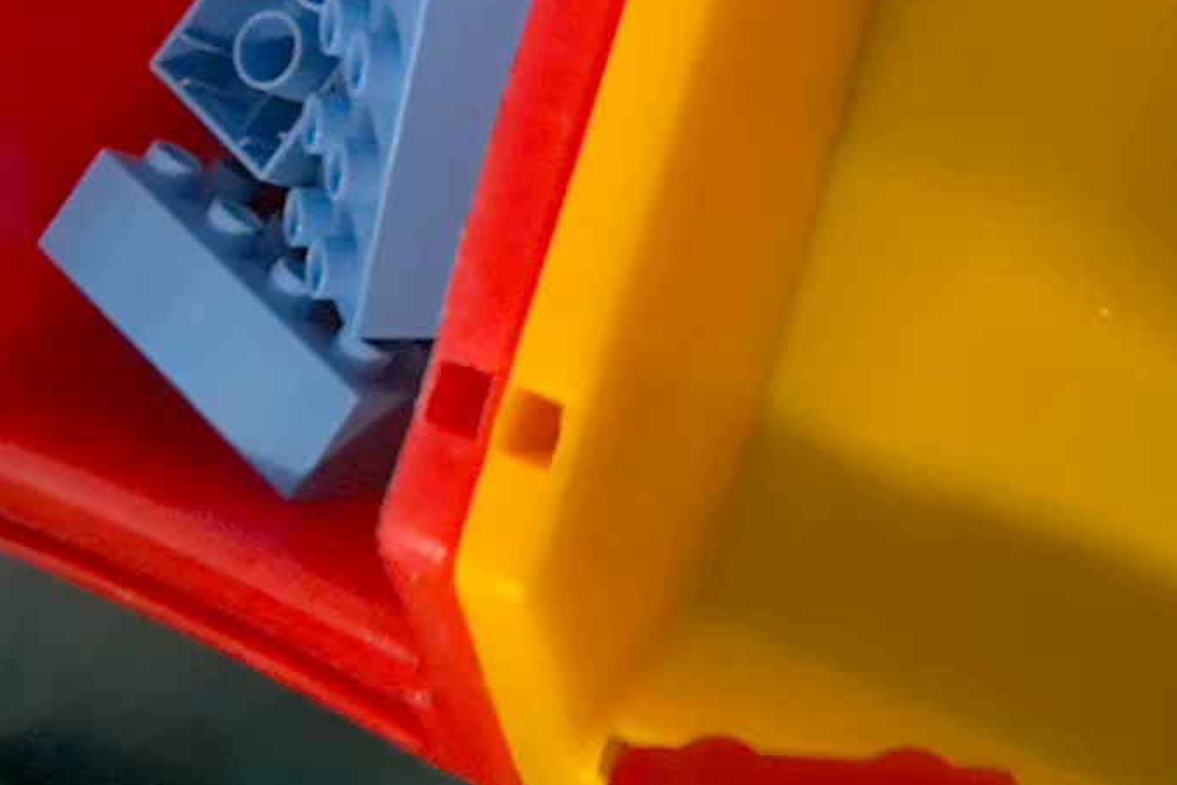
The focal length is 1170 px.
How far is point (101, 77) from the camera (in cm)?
19.3
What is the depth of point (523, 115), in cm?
13.1
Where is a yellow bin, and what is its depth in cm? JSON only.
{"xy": [1111, 459], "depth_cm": 18.0}
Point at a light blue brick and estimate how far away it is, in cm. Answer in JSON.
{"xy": [162, 242], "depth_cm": 18.1}
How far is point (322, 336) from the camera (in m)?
0.176
